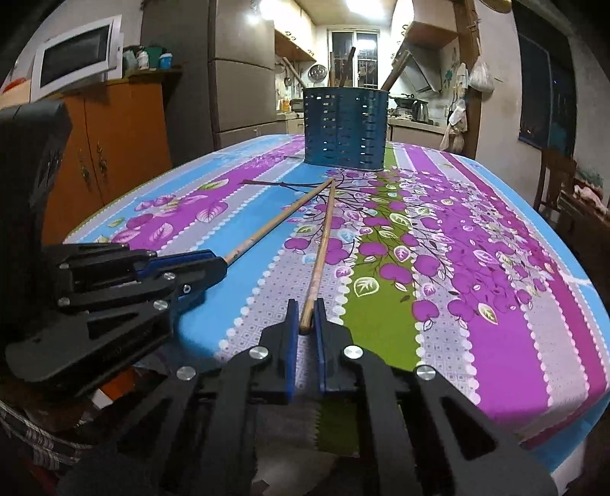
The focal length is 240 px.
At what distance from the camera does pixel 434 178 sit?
353 mm

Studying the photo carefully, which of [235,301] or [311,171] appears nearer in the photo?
[235,301]

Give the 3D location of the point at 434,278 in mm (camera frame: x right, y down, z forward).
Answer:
(94, 19, 153)

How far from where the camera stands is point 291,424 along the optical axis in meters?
0.083

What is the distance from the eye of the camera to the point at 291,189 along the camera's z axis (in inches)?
11.77

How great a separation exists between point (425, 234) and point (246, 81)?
115.5 centimetres

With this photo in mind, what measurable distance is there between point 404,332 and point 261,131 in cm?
129.2

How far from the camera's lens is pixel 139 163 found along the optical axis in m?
0.741

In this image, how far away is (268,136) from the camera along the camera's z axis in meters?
0.780

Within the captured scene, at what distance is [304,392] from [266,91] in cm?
141.4

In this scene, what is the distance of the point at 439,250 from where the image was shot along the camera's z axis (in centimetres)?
18.1

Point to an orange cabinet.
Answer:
(114, 152)

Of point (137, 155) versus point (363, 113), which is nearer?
point (363, 113)

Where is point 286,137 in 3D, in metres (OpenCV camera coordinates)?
(-0.066, -0.383, 0.716)

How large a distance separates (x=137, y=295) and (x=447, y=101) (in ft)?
7.770

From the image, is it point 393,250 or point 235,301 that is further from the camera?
point 393,250

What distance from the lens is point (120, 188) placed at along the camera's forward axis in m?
0.676

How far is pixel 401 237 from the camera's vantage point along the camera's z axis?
0.198m
